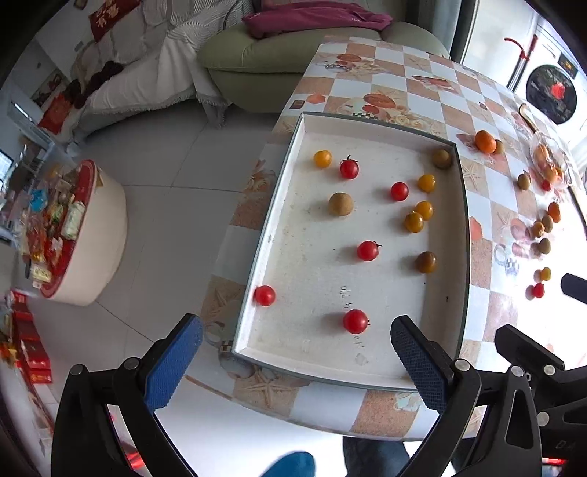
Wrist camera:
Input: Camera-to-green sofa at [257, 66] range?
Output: 64 cm, roughly.
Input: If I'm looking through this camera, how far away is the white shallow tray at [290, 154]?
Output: 24 cm from the camera.
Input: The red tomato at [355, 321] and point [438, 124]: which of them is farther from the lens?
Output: Point [438, 124] is the farther one.
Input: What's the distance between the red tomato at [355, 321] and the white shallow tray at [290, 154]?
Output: roughly 19 cm
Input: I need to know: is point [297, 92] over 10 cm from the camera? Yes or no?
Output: Yes.
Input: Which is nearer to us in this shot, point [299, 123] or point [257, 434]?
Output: That would be point [299, 123].
